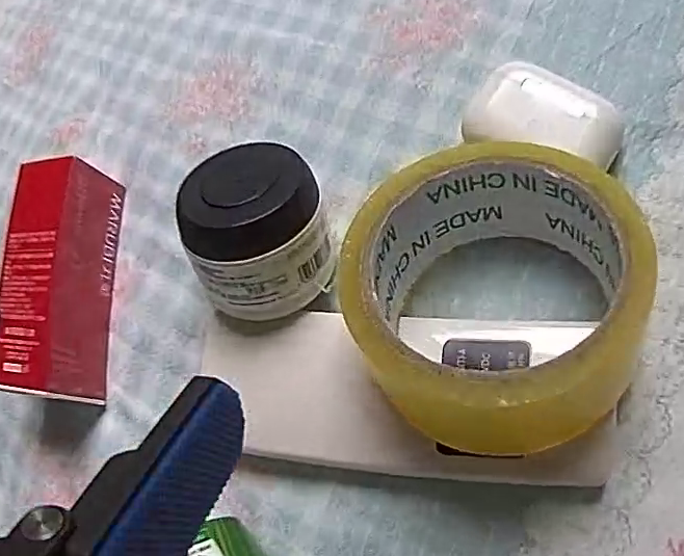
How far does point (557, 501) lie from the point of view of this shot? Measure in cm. 20.3 cm.
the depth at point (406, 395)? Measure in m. 0.175 m.
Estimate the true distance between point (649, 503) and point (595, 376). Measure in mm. 71 mm.
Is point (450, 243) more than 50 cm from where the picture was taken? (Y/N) N.
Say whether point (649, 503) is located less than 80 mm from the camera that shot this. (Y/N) N.
